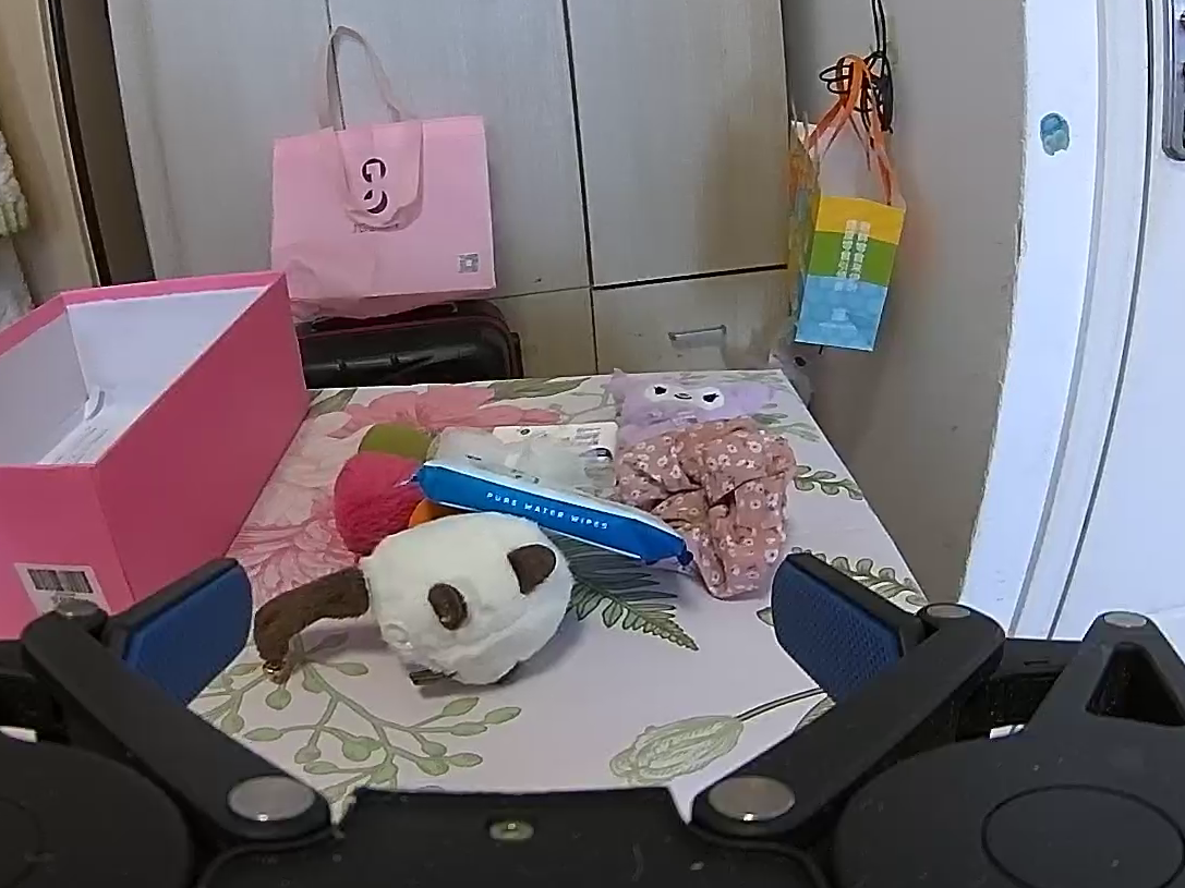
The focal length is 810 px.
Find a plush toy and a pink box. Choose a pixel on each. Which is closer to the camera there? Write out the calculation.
Plush toy: at (469, 595), depth: about 29.7 cm
Pink box: at (129, 466), depth: about 33.7 cm
Compare the depths: 29.7 < 33.7
Closer: plush toy
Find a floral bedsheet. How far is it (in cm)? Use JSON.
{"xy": [662, 683], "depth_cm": 31.9}
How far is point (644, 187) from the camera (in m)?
1.25
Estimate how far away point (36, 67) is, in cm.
116.8
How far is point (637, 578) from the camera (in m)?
0.39
